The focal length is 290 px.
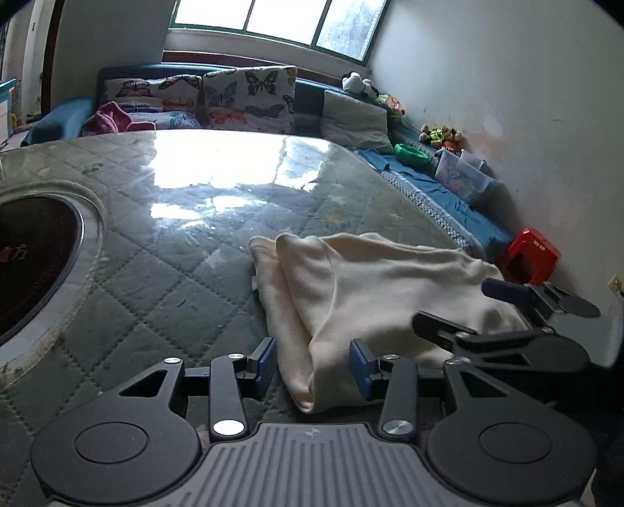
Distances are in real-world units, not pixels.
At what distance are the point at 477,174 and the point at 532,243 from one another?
0.602m

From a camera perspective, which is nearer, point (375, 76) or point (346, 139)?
point (346, 139)

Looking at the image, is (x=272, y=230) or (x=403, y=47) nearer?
(x=272, y=230)

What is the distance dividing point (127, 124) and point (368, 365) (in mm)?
1563

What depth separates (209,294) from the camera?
0.212 meters

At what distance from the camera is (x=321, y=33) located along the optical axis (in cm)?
215.8

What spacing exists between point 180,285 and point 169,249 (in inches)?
1.90

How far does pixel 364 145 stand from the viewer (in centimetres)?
195.1

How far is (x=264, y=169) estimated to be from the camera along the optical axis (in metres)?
0.425

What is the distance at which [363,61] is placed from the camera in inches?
99.00

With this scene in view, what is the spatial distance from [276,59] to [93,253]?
2729 millimetres

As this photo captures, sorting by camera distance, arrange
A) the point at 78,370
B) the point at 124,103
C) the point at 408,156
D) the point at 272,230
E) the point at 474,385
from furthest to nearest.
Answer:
the point at 408,156 > the point at 124,103 > the point at 272,230 > the point at 78,370 > the point at 474,385

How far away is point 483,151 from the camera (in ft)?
5.788

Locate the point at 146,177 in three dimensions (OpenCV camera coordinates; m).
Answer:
(-0.220, -0.126, 0.322)

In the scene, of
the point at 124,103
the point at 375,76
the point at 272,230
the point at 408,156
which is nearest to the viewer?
the point at 272,230

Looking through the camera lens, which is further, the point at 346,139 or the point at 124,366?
the point at 346,139

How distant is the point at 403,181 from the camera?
159.2 centimetres

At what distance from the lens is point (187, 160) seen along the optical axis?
1.262 ft

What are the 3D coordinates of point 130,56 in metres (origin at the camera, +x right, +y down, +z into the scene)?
(-1.142, -1.352, 1.148)

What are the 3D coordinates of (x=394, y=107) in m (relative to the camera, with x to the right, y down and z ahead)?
(0.714, -1.460, 2.188)

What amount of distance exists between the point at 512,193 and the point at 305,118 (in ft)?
5.177

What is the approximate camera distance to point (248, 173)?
400mm

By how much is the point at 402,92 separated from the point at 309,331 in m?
2.876
